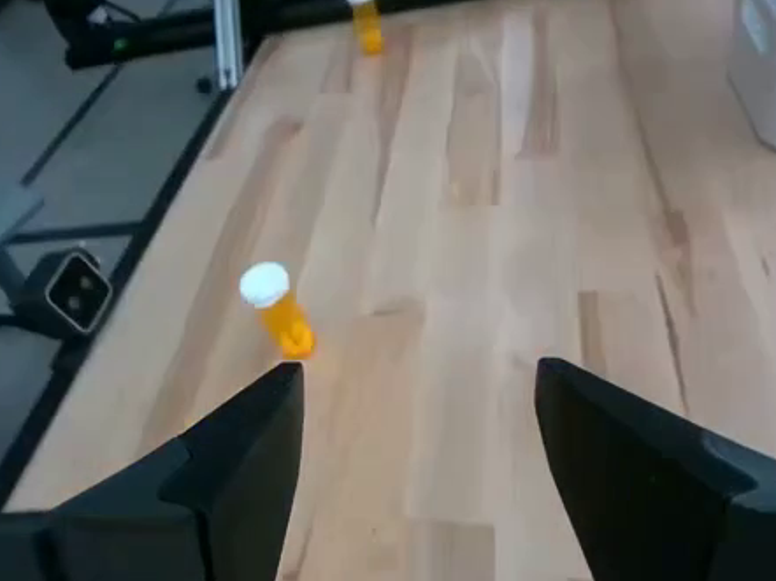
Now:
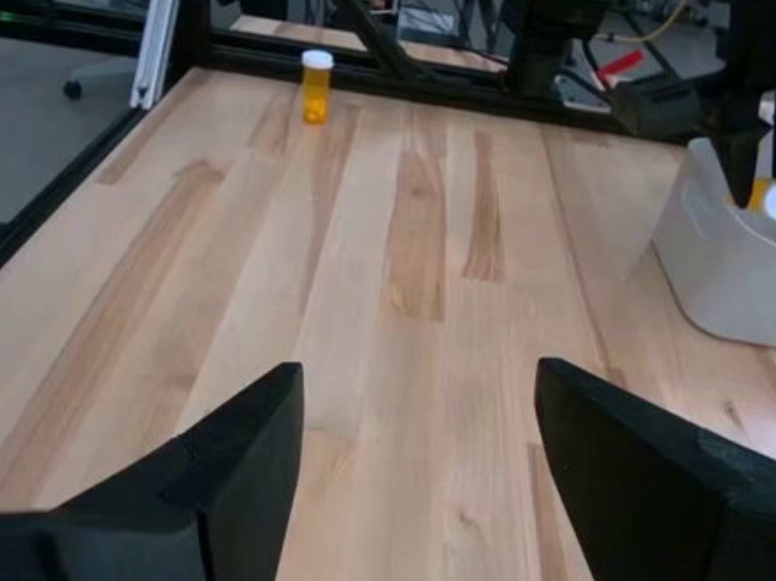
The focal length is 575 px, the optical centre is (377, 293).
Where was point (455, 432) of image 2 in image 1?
[510, 295]
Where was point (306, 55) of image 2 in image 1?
out of view
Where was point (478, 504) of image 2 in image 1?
[530, 349]
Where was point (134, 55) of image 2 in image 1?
[214, 42]
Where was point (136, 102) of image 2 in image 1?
[225, 84]
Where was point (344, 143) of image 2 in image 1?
[404, 63]
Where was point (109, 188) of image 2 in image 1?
[215, 161]
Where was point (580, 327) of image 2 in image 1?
[638, 178]
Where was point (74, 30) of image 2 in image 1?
[169, 36]
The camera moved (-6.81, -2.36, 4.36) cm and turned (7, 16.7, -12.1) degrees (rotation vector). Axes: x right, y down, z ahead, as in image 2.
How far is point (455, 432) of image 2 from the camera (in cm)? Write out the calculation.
Match in image 1: (510, 295)
Lens distortion: small
With the camera's turn undone = (510, 295) rotated by (-7, -16.7, 12.1) degrees = (331, 375)
Disparity in x = 331 - 455 = -124 px
Pixels from centre = 331 - 377 = -46 px
Depth = (focal length * move right - pixels from centre * move ahead) / disparity = (575 * (-6.81) - (-46) * 4.36) / (-124) = (-3915.75 - (-200.56)) / (-124) = -3715.19 / (-124) = 30.0 cm
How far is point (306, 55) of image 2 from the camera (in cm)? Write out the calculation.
Match in image 1: out of view, so can't triangulate
Depth ~ 51.0 cm
